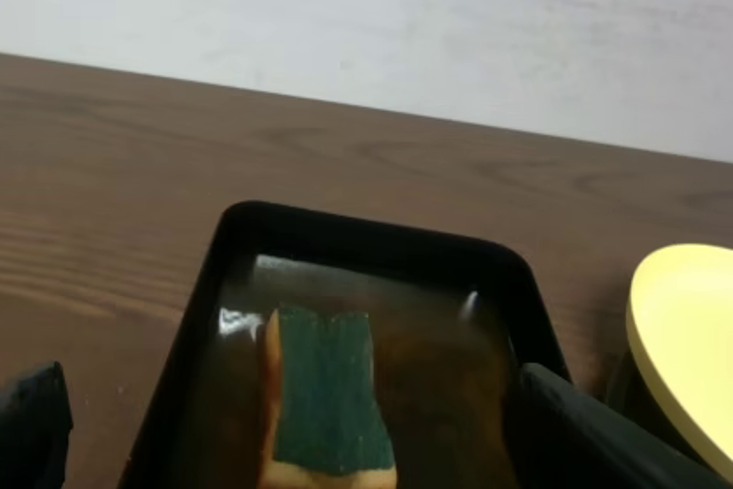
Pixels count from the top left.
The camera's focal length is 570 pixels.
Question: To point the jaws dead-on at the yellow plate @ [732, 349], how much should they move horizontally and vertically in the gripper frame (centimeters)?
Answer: 25.5 centimeters right; 15.2 centimeters down.

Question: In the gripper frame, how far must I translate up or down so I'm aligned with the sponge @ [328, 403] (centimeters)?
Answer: 11.8 centimeters down.

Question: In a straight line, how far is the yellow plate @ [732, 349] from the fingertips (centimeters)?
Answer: 34.8 centimeters.

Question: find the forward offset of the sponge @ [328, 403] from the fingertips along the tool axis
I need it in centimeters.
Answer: 11.0 centimeters.

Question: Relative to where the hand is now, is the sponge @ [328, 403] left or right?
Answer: Right.

